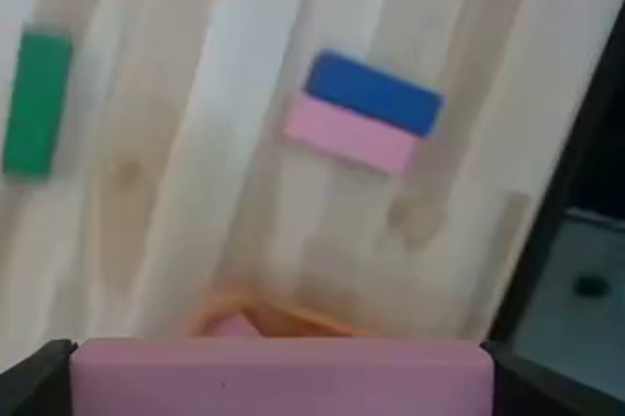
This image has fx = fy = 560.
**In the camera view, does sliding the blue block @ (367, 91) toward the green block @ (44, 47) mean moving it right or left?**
left

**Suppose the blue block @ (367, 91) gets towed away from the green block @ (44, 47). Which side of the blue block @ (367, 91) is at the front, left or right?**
right

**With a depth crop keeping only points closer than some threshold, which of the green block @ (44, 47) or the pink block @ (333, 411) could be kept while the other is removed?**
the pink block

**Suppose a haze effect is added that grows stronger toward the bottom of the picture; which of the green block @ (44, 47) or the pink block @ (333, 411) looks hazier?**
the pink block

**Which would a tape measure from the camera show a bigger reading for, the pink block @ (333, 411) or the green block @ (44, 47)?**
the green block

